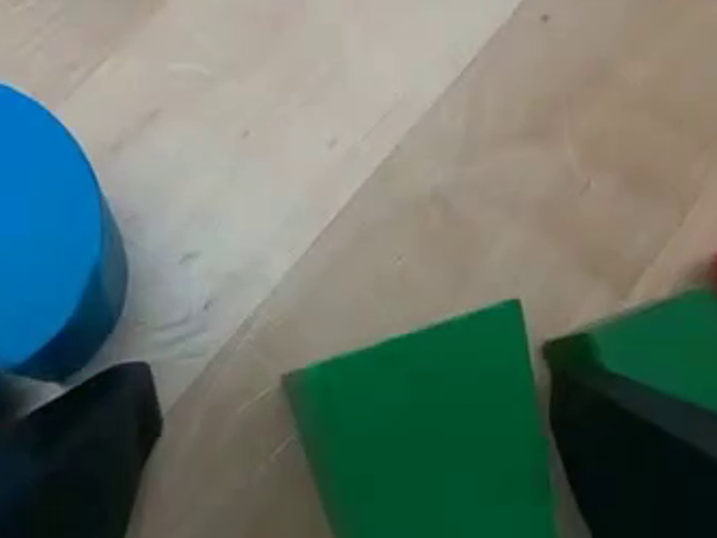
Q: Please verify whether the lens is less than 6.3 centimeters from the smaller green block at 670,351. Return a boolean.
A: False
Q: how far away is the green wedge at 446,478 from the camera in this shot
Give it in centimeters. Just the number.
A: 9.0
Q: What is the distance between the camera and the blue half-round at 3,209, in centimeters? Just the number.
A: 7.6
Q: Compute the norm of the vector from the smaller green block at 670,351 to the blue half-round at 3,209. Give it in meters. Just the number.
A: 0.095
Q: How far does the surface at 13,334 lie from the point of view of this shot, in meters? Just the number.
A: 0.075
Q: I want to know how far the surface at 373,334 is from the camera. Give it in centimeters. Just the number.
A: 11.4
